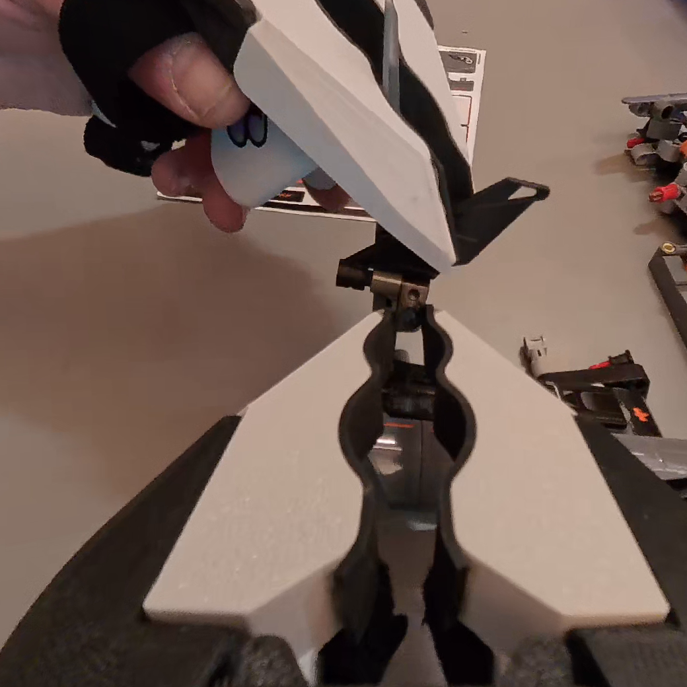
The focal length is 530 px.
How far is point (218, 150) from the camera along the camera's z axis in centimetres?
15.6

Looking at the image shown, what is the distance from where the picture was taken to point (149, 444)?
20.2 centimetres

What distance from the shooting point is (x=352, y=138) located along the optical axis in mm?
120

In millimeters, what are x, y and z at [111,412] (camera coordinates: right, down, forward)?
(-84, 26, 211)

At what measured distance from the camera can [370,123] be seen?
0.392 feet

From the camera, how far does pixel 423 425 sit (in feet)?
0.48

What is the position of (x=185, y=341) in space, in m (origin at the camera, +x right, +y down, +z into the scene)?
(-0.062, 0.000, 0.227)

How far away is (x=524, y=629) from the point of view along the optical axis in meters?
0.06

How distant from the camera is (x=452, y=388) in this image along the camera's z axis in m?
0.10

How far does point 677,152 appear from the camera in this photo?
0.796 ft

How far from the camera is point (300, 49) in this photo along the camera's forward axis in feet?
0.38
